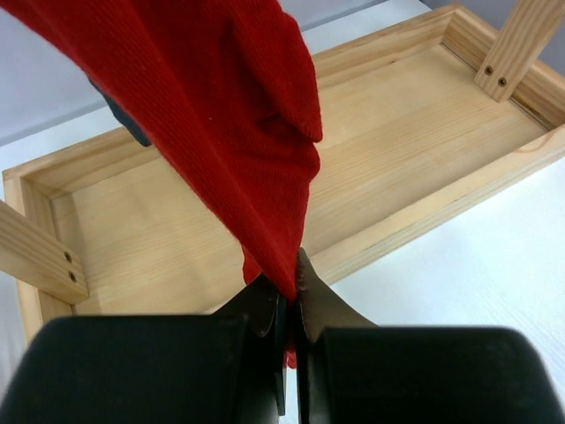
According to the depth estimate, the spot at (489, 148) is 15 inches from the camera.
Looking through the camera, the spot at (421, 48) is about 19 inches away.
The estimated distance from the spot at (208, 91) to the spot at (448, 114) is 16 inches.
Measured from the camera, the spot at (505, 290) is 12 inches away.
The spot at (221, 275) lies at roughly 13 inches from the camera.
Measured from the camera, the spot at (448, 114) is 16 inches away.
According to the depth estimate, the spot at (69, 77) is 17 inches from the camera.
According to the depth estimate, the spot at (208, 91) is 4 inches from the camera.
